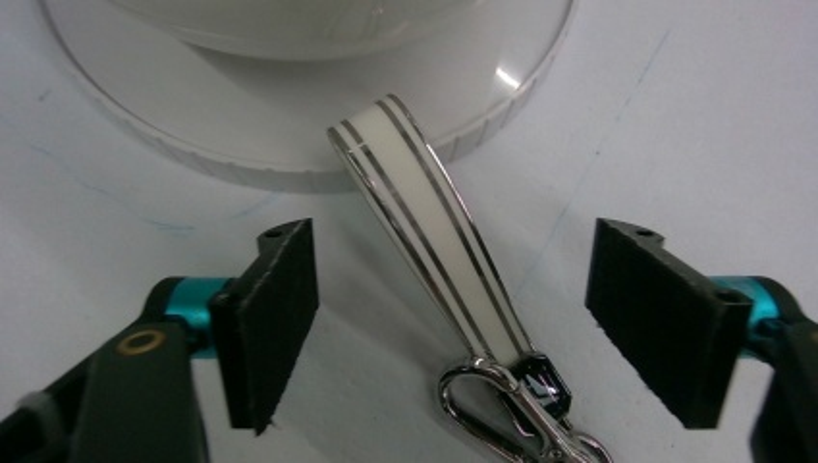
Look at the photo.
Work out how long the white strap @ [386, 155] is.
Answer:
2.7 inches.
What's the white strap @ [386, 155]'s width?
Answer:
0.7 inches.
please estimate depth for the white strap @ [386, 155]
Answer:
3.5 inches.
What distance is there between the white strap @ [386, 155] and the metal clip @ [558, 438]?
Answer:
3.0 inches.
